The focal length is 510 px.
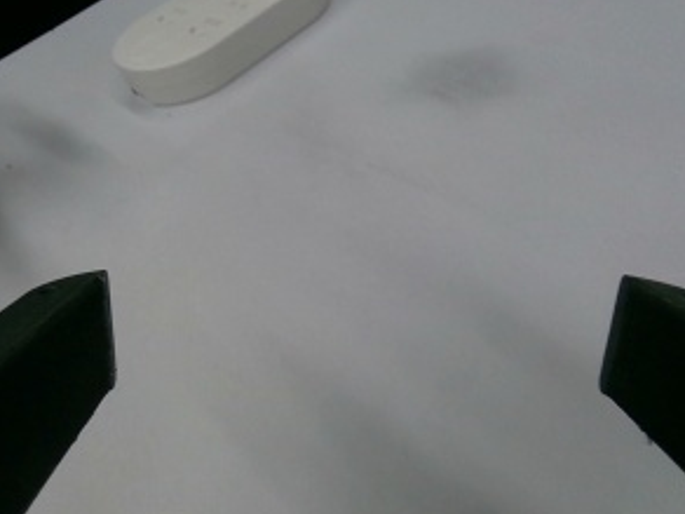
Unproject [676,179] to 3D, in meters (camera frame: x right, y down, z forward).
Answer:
(0.140, -0.033, 0.224)

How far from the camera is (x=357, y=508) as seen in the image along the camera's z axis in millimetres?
170

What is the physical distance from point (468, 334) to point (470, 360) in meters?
0.011

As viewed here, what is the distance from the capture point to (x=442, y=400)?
0.186m

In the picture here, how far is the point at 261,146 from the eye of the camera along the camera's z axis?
0.296m

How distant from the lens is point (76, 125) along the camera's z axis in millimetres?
359

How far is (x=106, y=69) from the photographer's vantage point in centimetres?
40.2

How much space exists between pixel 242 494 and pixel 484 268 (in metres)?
0.128

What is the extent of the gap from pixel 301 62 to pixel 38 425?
1.047 ft

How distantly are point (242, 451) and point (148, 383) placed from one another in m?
0.056

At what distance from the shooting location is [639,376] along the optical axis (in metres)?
0.089

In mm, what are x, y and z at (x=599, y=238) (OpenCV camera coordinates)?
(103, -8, 214)

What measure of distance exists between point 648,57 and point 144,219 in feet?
0.926

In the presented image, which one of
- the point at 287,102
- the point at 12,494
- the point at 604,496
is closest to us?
the point at 12,494

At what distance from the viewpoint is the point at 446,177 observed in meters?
0.251

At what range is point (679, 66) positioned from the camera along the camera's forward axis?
0.869 ft

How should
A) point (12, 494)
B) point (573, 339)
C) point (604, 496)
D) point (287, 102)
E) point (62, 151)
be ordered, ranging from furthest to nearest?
point (62, 151) > point (287, 102) > point (573, 339) > point (604, 496) > point (12, 494)

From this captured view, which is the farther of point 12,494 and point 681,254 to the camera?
point 681,254

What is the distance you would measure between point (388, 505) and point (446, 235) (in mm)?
114

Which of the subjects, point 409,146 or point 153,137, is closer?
point 409,146

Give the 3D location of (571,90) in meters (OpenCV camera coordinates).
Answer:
(0.117, -0.086, 0.271)

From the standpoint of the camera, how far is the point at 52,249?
0.916ft

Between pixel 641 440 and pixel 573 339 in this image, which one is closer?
pixel 641 440
